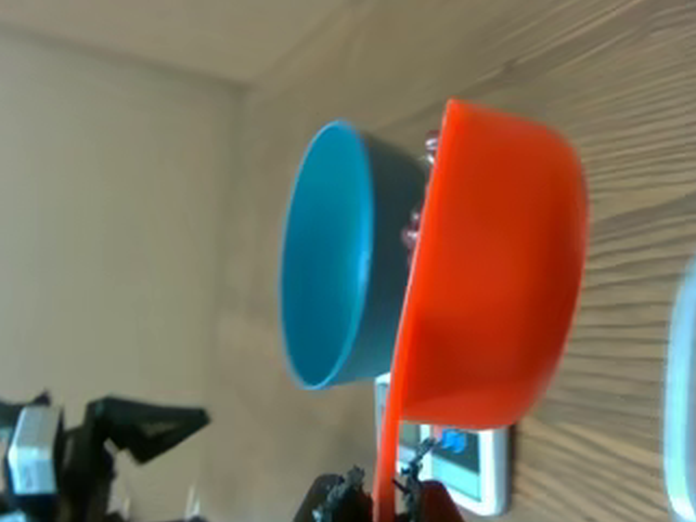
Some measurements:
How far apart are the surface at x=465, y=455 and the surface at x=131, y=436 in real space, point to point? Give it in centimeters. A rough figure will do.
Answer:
They're about 27 cm apart.
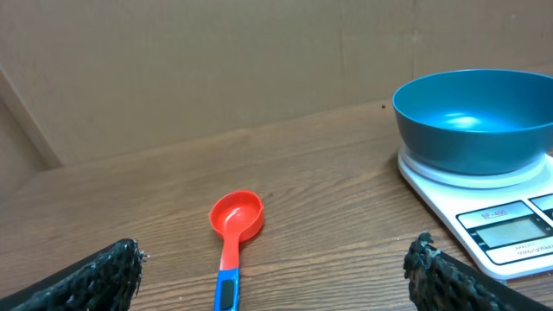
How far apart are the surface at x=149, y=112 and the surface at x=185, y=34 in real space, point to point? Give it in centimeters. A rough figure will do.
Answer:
They're about 18 cm apart.
